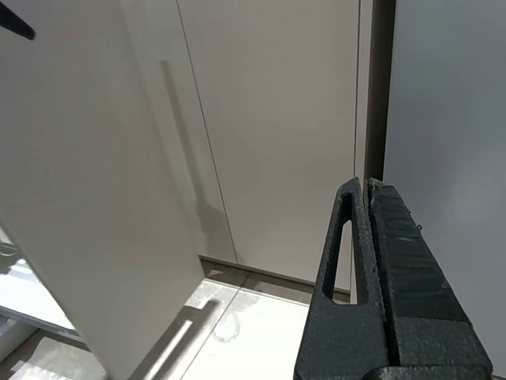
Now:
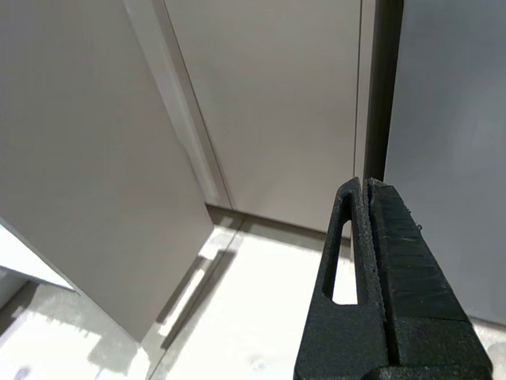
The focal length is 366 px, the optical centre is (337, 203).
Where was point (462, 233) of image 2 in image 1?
[452, 278]
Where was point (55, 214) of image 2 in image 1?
[85, 251]
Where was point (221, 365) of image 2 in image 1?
out of view
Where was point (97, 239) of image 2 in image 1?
[116, 279]
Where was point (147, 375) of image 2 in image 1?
out of view
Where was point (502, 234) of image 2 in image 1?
[488, 278]
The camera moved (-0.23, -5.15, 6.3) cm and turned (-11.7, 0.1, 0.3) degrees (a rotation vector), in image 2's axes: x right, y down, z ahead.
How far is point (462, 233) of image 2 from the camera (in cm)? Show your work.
Match in image 1: (452, 278)
Lens distortion: small
Corrected for the turn = (452, 278) rotated by (11.7, -0.1, -0.3) degrees = (449, 202)
Parallax in y = 202 − 233 = -31 px
Pixels from centre = 202 − 203 = -1 px
Depth = (focal length × move down − pixels from centre × move ahead) / parallax = (366 × (-5.15) − (-1) × 6.3) / (-31) = (-1884.9 − (-6.3)) / (-31) = -1878.6 / (-31) = 60.6 cm
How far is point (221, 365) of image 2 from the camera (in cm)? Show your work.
Match in image 1: out of view, so can't triangulate
Depth ≈ 77.5 cm
